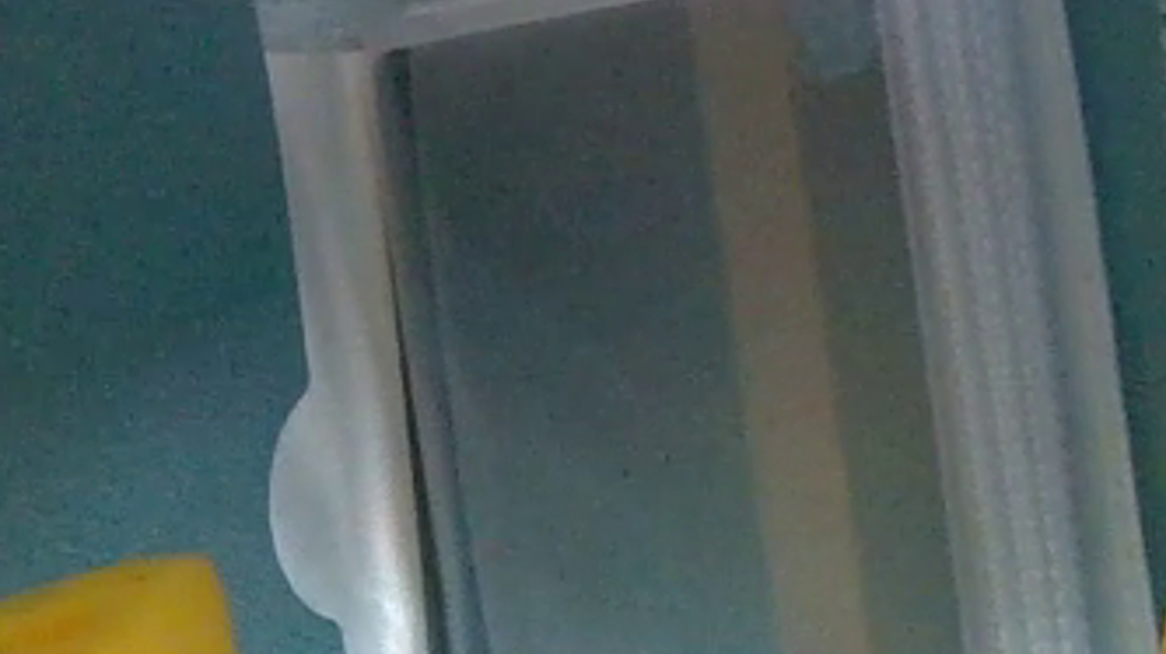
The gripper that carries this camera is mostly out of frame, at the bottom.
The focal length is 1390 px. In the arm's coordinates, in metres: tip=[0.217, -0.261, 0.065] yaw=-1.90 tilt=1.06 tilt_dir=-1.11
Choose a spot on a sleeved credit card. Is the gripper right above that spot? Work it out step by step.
Sleeved credit card: pixel (712, 400)
Where the gripper would land: (279, 579)
Gap right in the picture: about 0.016 m
Gap up in the picture: about 0.016 m
Picture right, in the arm's axes = (cos(yaw), sin(yaw)) = (cos(-1.90), sin(-1.90)) = (-0.323, -0.946)
Picture up, in the arm's axes = (-sin(yaw), cos(yaw)) = (0.946, -0.323)
Move = gap right * picture right + gap up * picture up = 0.016 * (-0.323, -0.946) + 0.016 * (0.946, -0.323) = (0.010, -0.020) m
Target = tip + move = (0.217, -0.261) + (0.010, -0.020) = (0.227, -0.281) m
Length of the move = sqrt(0.010^2 + (-0.020)^2) = 0.022 m
Lined up (within 0.02 m)? 0.022 >= 0.02, so no
